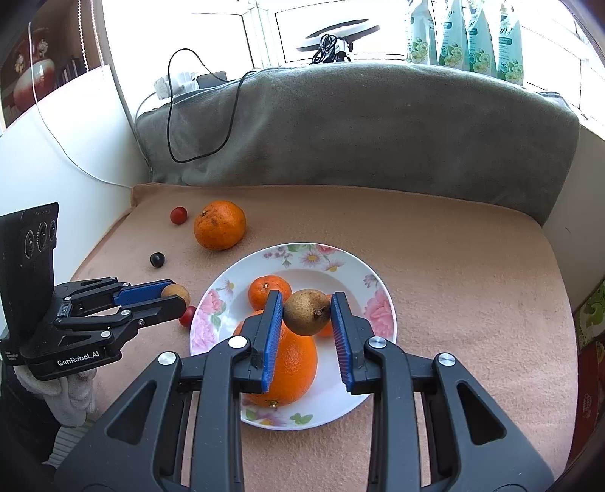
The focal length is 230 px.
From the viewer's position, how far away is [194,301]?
0.25 metres

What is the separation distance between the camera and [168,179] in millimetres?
475

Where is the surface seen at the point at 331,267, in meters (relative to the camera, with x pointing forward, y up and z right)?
(0.227, -0.027, 0.026)

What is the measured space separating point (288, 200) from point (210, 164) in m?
0.17

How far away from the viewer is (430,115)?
215mm

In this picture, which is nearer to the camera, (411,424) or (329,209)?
(411,424)

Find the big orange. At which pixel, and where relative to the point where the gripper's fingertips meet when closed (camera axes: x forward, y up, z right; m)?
[291, 363], offset (-0.001, -0.040, -0.009)

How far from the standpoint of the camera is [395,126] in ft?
0.79

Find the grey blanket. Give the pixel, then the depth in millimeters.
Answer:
[359,125], 255 millimeters

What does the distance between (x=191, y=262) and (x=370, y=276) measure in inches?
9.47

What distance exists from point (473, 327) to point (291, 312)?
0.579ft

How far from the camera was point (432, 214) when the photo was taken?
27.1cm

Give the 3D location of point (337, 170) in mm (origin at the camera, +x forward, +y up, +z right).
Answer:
(314, 96, 46)

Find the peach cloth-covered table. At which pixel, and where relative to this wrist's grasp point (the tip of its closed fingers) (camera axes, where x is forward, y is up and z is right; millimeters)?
(454, 284), offset (74, -11, 155)

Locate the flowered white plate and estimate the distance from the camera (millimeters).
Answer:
(374,303), 186 millimeters

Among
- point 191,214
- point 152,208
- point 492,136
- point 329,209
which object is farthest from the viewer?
point 152,208

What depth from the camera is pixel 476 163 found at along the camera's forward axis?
22.8cm

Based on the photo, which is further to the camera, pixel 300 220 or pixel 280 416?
pixel 300 220

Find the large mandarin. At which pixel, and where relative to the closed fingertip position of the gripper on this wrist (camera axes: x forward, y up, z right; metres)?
(219, 225), offset (0.147, 0.053, -0.106)

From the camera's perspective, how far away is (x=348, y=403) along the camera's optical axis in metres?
0.13

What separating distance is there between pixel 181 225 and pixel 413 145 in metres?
0.39

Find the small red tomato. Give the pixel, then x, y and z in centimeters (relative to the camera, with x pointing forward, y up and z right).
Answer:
[179, 215], at (36.7, 4.1, -22.0)

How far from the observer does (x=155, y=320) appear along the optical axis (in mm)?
135
